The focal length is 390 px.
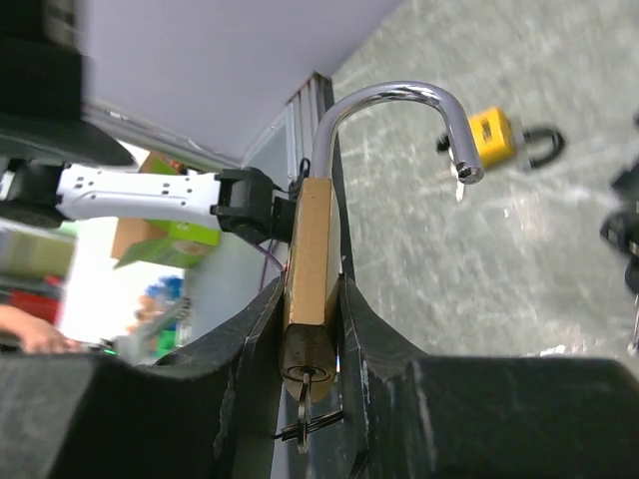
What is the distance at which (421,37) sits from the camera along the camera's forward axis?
20.02 inches

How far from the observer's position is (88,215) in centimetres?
49.2

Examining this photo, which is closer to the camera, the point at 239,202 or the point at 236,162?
the point at 239,202

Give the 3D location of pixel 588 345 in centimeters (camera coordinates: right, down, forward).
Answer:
(18.9, 7.8, 28.0)

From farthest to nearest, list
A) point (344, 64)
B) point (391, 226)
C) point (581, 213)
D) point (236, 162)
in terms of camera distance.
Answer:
point (236, 162) → point (344, 64) → point (391, 226) → point (581, 213)

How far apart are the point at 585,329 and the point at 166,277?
2206 millimetres

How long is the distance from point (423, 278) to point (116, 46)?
2.013 ft

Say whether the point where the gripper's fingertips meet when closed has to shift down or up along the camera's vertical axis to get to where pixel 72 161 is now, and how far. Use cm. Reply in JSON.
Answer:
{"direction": "up", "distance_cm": 5.6}

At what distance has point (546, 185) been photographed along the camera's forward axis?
1.091 feet

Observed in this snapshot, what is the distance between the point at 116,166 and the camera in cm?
19.4

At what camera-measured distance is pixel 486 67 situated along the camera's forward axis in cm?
41.3

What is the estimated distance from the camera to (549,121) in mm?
344

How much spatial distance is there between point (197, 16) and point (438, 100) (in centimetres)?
58.9

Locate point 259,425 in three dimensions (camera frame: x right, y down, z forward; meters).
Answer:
(-0.016, 0.044, 0.092)

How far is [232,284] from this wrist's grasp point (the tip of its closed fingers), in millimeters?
647

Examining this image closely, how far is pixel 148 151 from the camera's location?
2.563 ft

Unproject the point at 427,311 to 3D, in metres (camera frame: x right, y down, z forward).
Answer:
(0.102, 0.075, 0.397)

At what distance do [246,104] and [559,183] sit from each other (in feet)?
1.97

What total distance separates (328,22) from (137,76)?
0.35 metres

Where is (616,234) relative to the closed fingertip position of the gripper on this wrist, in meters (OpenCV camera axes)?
(0.205, -0.021, 0.119)

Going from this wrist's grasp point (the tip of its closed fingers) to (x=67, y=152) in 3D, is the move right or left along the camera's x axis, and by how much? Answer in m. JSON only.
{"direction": "left", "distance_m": 0.122}

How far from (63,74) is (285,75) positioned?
0.54m

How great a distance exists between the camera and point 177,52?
0.65 m

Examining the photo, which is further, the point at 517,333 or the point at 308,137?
the point at 308,137

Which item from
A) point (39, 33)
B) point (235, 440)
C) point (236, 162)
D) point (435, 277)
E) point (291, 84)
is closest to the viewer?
point (235, 440)

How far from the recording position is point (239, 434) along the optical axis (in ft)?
0.24

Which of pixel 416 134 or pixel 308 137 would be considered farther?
pixel 308 137
